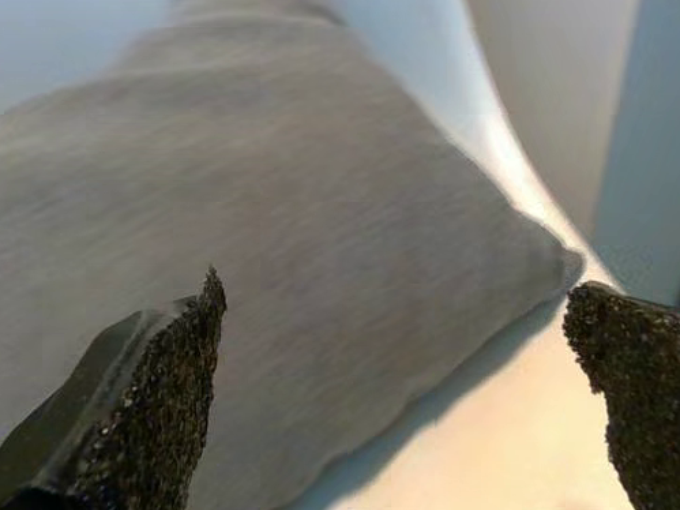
[request] The spot at pixel 517,503 — depth in metres?
[reply] Looks like 0.220 meters.
[request] Give the depth of the spot at pixel 229,134 relative to the camera. Give it in metres.
[reply] Around 0.218 meters.
[request] Which one is closer to the lens, the spot at pixel 646,122 or the spot at pixel 459,254, in this image?
[reply] The nearer one is the spot at pixel 459,254.
